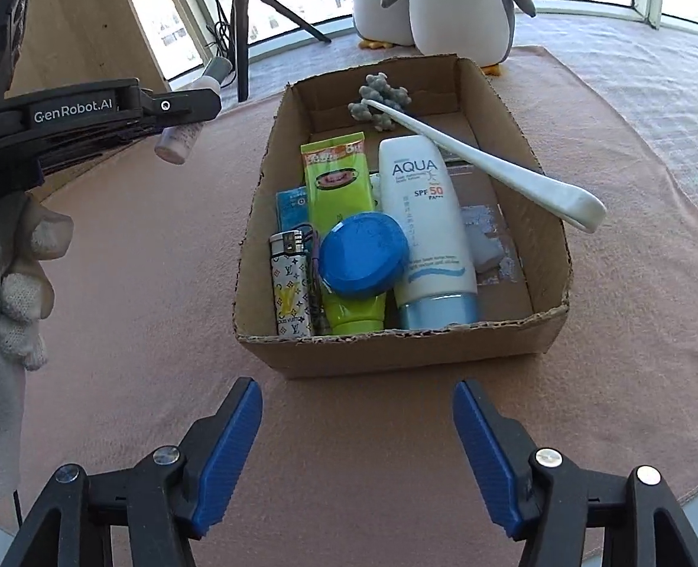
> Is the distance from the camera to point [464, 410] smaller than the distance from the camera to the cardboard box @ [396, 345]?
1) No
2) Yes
2
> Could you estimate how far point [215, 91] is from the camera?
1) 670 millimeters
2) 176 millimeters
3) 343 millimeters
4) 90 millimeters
2
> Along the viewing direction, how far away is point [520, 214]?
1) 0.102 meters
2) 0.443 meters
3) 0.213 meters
3
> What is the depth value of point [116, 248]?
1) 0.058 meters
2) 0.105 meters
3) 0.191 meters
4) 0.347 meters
4
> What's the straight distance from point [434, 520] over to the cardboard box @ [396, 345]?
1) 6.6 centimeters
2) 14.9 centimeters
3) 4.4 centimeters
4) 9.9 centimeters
4
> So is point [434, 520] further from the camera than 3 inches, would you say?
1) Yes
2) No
1
